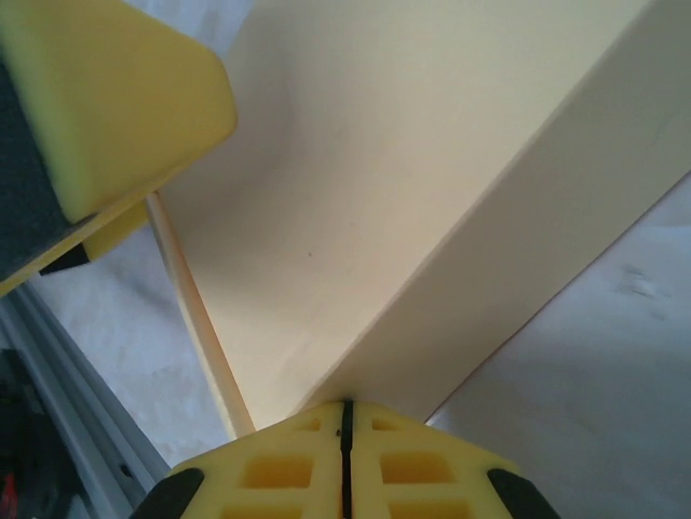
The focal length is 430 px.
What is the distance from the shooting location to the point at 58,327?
1.053ft

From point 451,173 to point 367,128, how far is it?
0.072 ft

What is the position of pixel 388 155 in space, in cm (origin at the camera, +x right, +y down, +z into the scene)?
(0.8, -1.9, 7.6)

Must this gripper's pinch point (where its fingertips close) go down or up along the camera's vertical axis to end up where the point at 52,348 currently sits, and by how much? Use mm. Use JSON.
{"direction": "down", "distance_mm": 31}

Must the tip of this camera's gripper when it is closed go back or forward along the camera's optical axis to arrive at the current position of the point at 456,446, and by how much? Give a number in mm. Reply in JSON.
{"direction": "back", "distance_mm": 24}

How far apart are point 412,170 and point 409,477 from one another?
5.2cm

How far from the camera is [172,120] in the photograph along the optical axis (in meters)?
0.07

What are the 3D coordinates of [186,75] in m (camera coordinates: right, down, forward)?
(-0.027, -0.031, 0.070)

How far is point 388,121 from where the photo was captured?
0.08 m

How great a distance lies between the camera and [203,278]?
112mm

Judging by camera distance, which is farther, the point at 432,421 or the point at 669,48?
the point at 432,421

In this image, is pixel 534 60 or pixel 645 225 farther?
pixel 645 225

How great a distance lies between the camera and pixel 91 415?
0.878ft

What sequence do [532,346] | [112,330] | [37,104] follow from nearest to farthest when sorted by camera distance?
[37,104] → [532,346] → [112,330]

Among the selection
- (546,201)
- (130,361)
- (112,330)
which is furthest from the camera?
(112,330)

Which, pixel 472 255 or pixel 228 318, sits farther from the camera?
pixel 228 318

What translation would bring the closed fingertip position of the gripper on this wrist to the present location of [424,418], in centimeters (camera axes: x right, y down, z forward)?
(1.9, 0.4, 1.4)

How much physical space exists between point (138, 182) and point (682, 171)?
0.10m

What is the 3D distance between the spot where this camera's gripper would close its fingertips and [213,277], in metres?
0.05

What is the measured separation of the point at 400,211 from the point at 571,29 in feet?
0.12

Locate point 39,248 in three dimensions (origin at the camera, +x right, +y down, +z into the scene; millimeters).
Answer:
(-39, -2, 53)

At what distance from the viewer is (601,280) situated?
0.288 feet

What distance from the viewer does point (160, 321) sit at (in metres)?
0.21

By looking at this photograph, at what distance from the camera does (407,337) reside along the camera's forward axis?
8.2 cm

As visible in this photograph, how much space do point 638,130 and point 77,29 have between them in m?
0.09

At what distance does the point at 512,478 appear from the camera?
6.0 centimetres
